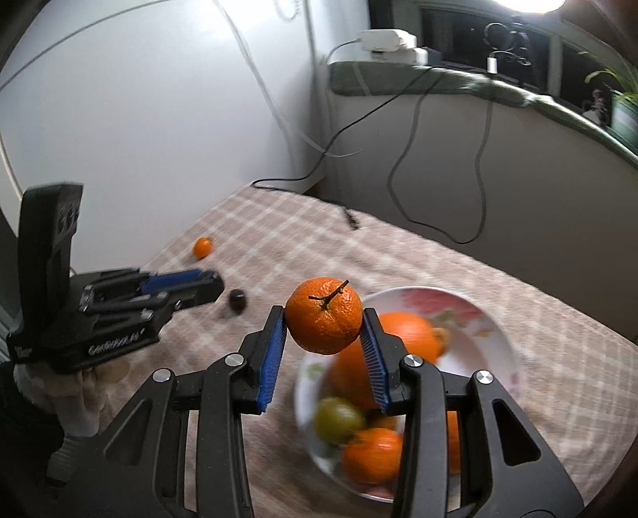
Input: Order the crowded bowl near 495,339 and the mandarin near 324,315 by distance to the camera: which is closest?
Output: The mandarin
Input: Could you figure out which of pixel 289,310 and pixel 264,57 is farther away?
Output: Pixel 264,57
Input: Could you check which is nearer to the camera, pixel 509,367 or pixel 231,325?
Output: Pixel 509,367
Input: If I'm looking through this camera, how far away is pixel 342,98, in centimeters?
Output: About 47.8 centimetres
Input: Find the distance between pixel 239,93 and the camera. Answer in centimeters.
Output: About 36.1 centimetres
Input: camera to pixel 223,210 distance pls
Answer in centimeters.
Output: About 38.6 centimetres
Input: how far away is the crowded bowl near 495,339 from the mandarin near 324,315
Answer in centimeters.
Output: About 16.3 centimetres
